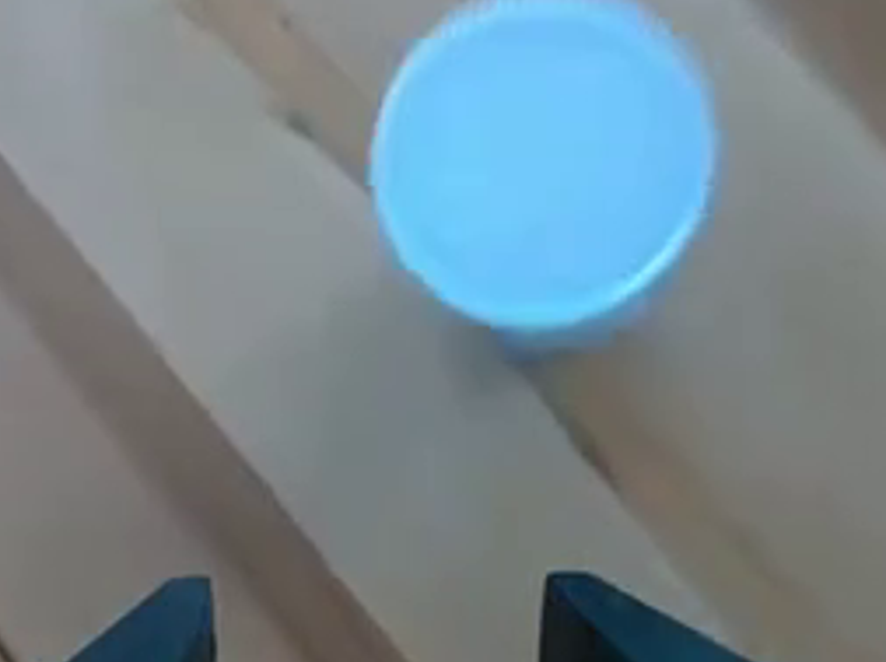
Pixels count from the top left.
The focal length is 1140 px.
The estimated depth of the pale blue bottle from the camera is 8.9 cm.
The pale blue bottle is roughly 2.7 cm across.
